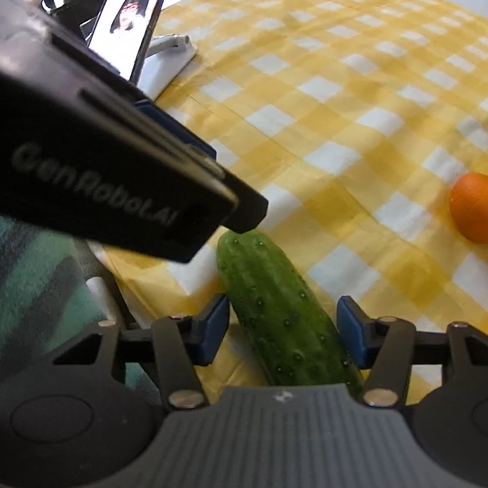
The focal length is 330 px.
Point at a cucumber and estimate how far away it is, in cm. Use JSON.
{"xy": [295, 341], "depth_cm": 11.5}
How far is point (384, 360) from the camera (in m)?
0.07
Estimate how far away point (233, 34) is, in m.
0.33
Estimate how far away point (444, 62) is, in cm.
29.1
